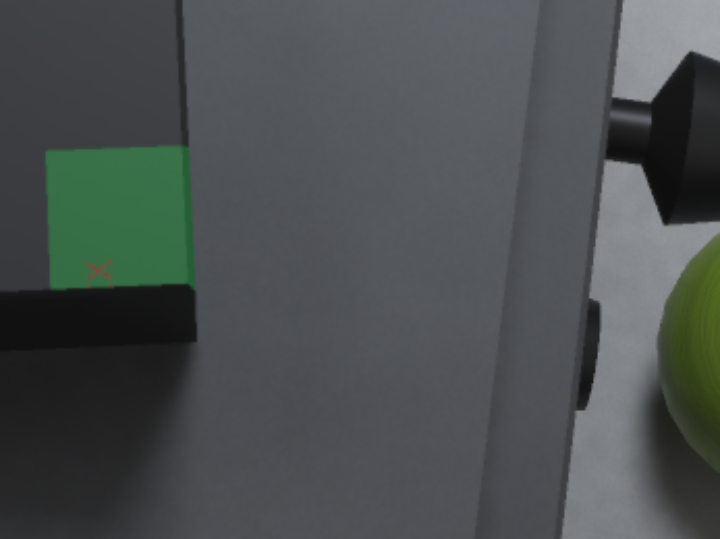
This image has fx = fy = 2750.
What distance separates the spot at pixel (357, 54) from the camera? -> 0.337 metres
What distance separates the spot at pixel (15, 452) from the camera? -> 0.324 metres
What distance separates the spot at pixel (700, 403) from the camera? -> 0.638 metres
What distance separates the spot at pixel (706, 359) from the camera? -> 0.634 metres
What distance separates the spot at pixel (631, 125) from the camera? -> 0.426 metres
What distance separates the spot at pixel (702, 401) from the camera? -> 0.637 metres
I'd like the distance from the camera to the spot at pixel (515, 75). -> 0.338 metres
